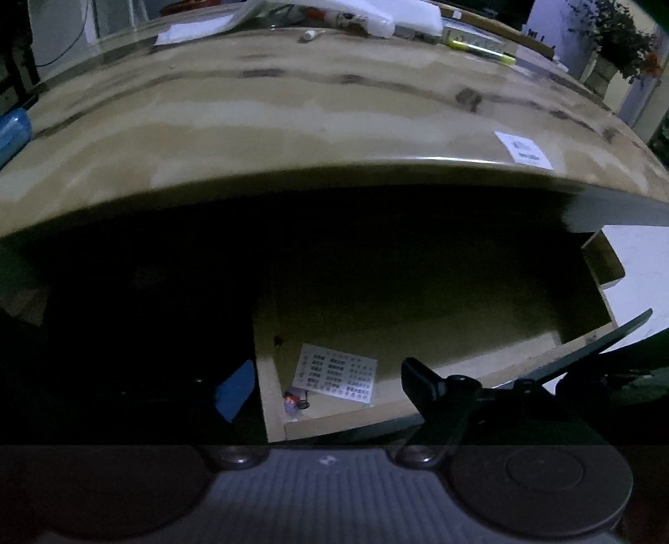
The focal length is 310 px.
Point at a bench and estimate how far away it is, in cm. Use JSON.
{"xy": [334, 125], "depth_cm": 15.0}
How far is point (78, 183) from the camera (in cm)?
12.0
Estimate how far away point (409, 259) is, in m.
0.422
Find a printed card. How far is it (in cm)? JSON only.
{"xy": [334, 373], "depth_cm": 34.2}
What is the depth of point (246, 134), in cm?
14.1
